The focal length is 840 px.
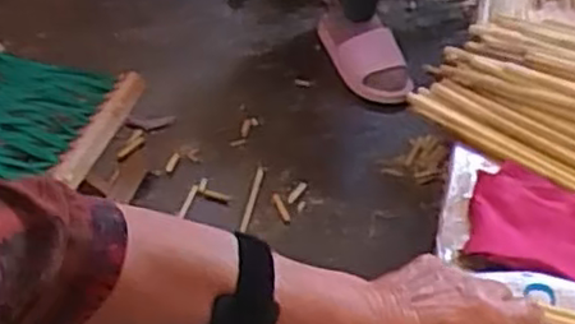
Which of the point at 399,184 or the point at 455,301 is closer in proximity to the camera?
the point at 455,301

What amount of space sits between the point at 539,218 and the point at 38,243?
21.36 inches

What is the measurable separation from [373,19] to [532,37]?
15.85 inches

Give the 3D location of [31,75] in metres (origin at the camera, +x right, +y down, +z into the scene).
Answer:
(-0.316, -0.106, 1.040)

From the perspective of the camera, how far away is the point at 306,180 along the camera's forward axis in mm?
1168

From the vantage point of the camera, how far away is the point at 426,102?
0.901 m

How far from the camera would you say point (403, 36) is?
4.854 ft

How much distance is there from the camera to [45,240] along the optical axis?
355 mm

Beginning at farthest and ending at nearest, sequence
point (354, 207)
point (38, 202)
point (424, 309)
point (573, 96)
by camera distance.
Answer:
point (354, 207), point (573, 96), point (424, 309), point (38, 202)

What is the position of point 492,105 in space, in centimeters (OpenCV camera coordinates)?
(21.8, -6.0, 89.4)

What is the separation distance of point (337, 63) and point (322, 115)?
0.318 ft

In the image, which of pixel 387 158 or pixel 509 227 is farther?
pixel 387 158

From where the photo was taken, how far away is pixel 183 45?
138.4cm

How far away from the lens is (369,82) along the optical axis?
4.299ft

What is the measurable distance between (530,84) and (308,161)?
0.380m

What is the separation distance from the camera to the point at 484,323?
1.572ft

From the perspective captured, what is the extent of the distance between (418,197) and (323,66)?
0.295 m

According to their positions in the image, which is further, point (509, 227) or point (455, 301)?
point (509, 227)

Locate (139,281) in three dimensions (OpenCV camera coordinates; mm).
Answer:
(-69, 56, 393)

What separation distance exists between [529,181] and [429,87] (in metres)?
0.161

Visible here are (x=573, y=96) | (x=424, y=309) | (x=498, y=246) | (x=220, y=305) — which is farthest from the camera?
(x=573, y=96)

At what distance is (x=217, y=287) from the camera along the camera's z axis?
421 millimetres

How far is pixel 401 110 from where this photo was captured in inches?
50.66
